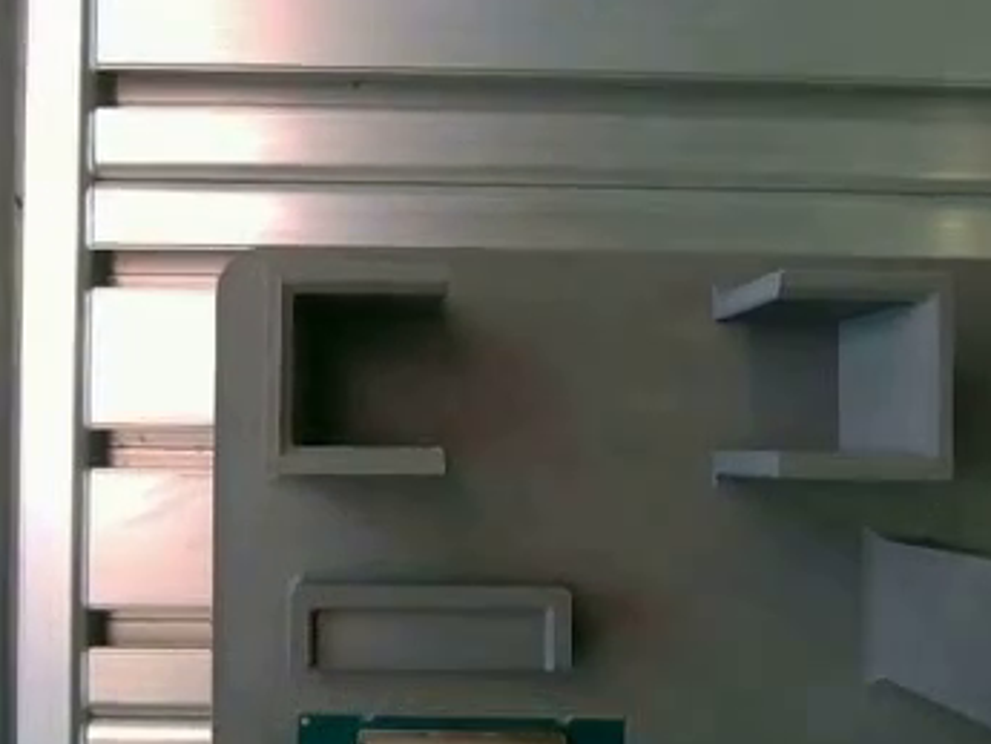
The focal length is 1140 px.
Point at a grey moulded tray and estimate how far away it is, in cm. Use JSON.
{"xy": [848, 351], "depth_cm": 24.1}
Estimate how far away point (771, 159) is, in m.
0.253
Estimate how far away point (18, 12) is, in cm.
25.5
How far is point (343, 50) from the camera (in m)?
0.252
